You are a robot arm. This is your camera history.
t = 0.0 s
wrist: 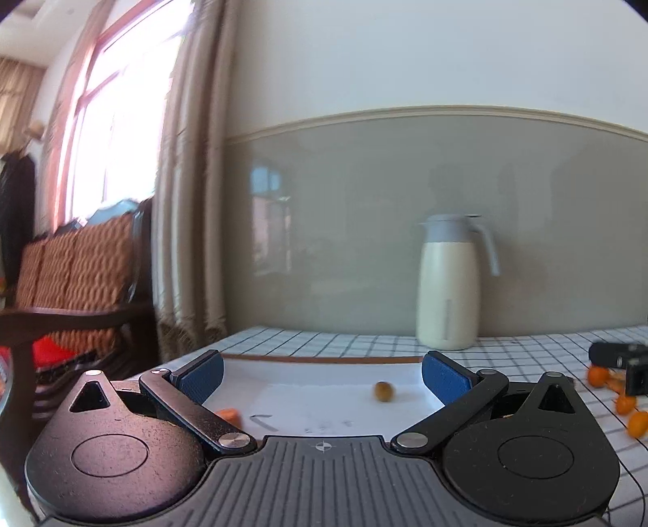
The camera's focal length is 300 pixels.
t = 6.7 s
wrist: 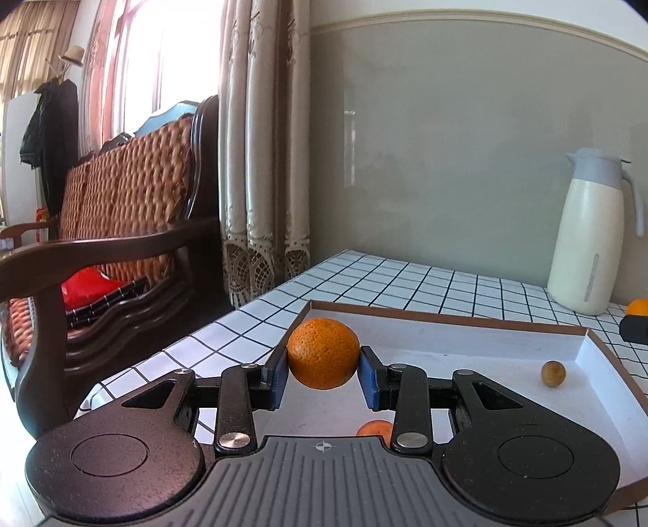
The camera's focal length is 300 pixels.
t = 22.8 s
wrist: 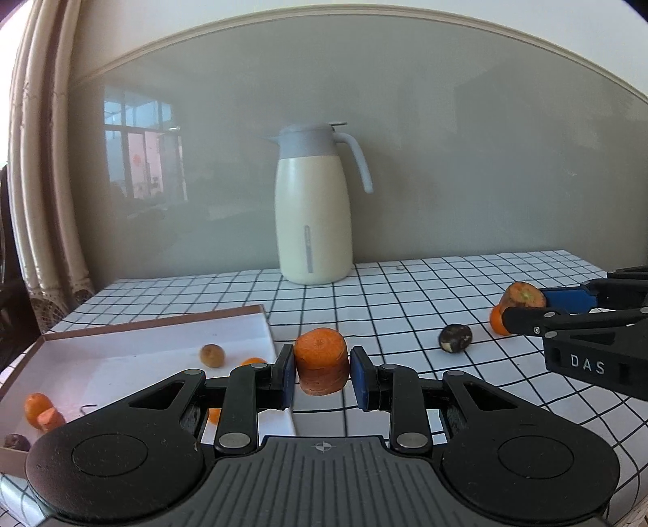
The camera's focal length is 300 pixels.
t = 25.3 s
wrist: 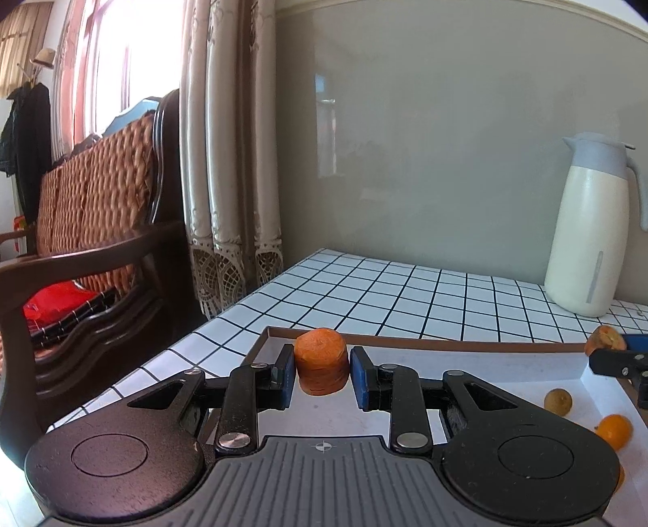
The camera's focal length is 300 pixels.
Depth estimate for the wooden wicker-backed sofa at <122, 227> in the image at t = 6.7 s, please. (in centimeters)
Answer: Roughly 82.1 centimeters.
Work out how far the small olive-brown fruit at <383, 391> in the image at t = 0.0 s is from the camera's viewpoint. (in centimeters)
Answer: Maybe 36.7 centimeters.
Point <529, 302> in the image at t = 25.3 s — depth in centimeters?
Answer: I'd say 38.0 centimeters.
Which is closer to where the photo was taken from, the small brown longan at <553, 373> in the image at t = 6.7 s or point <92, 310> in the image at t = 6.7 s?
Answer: The small brown longan at <553, 373> in the image at t = 6.7 s is nearer the lens.
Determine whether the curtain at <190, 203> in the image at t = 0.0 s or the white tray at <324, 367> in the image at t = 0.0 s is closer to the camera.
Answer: The white tray is the nearer one.
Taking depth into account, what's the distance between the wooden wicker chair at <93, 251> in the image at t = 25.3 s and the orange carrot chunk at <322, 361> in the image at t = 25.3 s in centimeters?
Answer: 50.3 centimeters or so.
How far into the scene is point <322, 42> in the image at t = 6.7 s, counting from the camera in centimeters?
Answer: It's roughly 55.5 centimeters from the lens.
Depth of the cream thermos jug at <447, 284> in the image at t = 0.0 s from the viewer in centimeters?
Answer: Depth: 55.0 centimeters.
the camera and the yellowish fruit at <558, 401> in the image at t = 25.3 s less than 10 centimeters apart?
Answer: No.
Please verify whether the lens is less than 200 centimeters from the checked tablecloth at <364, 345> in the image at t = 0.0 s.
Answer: Yes.
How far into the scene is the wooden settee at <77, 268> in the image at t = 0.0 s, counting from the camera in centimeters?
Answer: That's 89.3 centimeters.
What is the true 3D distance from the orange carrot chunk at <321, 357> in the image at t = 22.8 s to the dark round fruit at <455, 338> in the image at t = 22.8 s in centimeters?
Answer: Roughly 21.5 centimeters in a straight line.
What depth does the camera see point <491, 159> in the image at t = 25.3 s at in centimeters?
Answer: The depth is 42.7 centimeters.
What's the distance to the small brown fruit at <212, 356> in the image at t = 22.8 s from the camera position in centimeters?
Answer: 29.6 centimeters from the camera.
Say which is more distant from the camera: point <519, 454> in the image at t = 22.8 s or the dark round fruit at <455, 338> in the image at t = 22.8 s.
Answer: I'd go with the dark round fruit at <455, 338> in the image at t = 22.8 s.
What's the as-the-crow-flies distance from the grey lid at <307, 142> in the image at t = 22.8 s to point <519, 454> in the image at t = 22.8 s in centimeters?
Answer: I'd say 47.7 centimeters.
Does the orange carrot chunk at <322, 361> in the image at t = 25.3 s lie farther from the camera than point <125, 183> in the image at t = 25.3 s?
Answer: No.
